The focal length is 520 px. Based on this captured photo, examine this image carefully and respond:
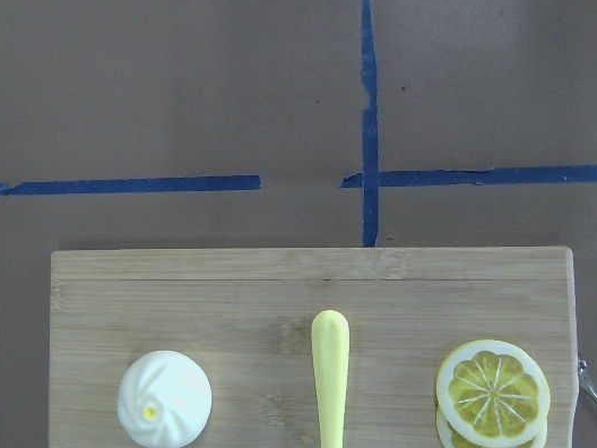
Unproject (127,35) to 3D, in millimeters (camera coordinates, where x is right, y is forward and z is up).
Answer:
(-123, 369, 136)

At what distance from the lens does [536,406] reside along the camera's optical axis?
29.2 centimetres

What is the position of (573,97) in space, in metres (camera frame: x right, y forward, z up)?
(0.163, 0.315, 0.075)

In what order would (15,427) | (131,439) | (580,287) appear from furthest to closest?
(15,427) → (131,439) → (580,287)

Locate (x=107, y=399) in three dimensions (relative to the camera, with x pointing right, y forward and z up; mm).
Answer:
(-126, 345, -117)

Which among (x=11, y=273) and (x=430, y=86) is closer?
(x=430, y=86)

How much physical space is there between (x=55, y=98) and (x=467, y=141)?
0.291 meters

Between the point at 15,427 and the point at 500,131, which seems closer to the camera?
the point at 500,131

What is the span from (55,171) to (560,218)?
0.340 meters

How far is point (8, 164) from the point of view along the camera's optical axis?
0.384 metres

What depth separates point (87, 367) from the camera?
1.144 ft

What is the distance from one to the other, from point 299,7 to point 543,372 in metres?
0.270

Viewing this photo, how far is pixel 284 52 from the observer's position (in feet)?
1.140

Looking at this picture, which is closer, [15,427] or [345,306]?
[345,306]

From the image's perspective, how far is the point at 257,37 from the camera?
0.351 metres

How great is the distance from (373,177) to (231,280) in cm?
11.2

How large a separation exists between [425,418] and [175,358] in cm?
15.2

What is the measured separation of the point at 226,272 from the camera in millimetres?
334

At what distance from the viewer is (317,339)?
0.313 m

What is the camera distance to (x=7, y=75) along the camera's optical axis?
1.267ft

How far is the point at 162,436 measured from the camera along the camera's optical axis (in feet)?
0.999

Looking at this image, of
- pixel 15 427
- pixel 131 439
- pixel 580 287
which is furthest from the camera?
pixel 15 427

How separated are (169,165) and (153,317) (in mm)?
104
